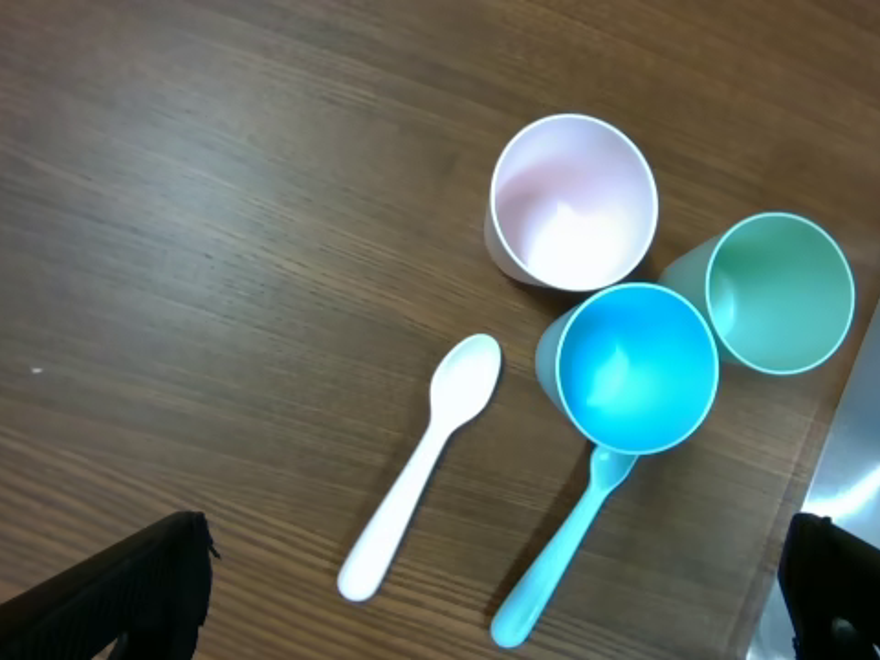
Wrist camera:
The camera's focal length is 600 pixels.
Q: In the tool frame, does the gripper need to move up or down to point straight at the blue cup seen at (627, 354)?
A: In the end effector's frame, the vertical direction toward the blue cup seen at (627, 354) is down.
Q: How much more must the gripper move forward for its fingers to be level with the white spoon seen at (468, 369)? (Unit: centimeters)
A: 21.4 centimeters.
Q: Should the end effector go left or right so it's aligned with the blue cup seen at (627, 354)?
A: Right, that's it.
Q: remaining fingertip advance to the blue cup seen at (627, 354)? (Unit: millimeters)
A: I'd say 224 millimeters.
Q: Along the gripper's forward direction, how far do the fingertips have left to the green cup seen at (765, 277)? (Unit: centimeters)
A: Estimated 24.1 centimeters.
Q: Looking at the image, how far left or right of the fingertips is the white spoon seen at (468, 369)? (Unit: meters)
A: 0.017 meters to the left, more or less.
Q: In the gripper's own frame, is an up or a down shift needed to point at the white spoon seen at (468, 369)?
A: It's down in the gripper's frame.
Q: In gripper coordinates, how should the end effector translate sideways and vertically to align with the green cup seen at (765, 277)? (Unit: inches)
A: It's 5.8 inches to the right and 1.8 inches down.
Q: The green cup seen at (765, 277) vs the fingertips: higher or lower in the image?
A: The green cup seen at (765, 277) is higher in the image.
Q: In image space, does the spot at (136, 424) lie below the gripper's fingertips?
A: No.
